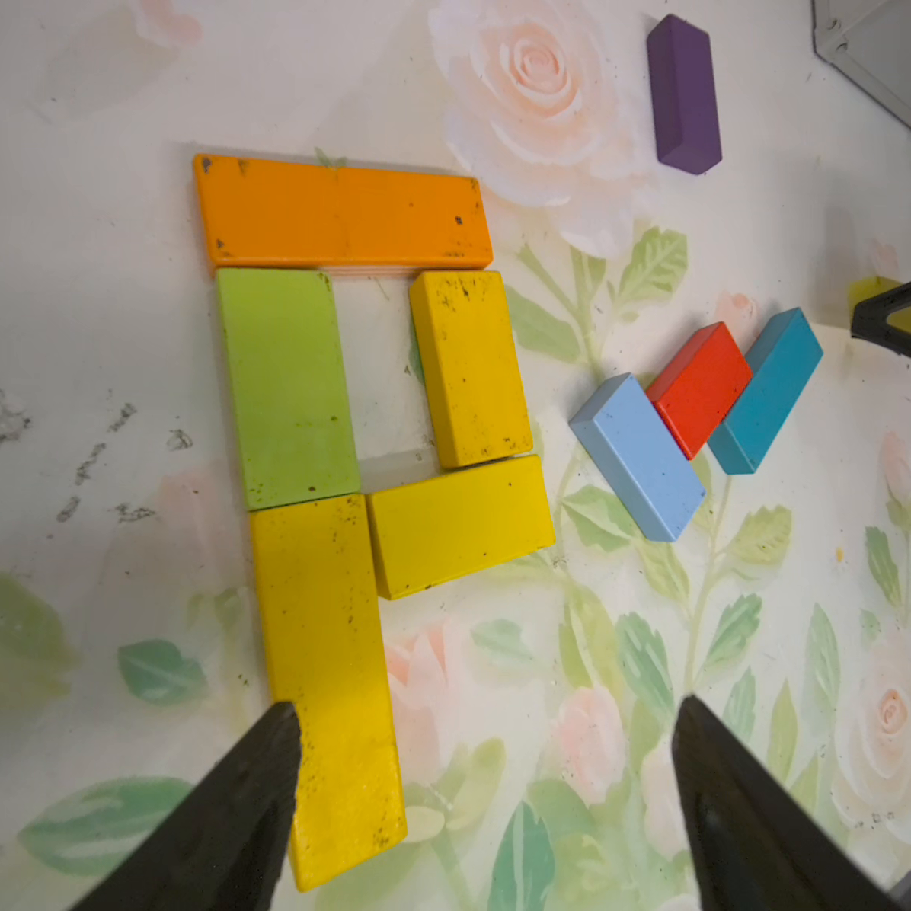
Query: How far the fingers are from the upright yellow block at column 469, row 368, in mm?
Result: 102
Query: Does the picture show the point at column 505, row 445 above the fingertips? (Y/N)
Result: Y
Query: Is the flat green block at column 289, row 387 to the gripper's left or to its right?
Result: left
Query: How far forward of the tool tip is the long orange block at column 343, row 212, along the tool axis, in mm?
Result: 102
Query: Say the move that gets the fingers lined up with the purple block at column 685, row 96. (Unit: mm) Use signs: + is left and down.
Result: -89, -115
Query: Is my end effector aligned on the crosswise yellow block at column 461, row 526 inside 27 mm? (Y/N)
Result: Y
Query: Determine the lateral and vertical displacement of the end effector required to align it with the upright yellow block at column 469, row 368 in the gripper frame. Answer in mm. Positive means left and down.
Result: 8, -33
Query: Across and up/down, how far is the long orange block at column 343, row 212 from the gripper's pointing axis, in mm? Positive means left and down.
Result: 44, -76
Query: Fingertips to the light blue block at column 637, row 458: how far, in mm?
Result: 125
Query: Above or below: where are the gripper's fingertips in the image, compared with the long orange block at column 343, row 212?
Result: below
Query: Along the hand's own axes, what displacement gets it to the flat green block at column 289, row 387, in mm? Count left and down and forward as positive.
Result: 55, -38, 68
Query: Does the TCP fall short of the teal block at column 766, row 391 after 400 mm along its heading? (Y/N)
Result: N
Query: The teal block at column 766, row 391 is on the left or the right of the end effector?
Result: right
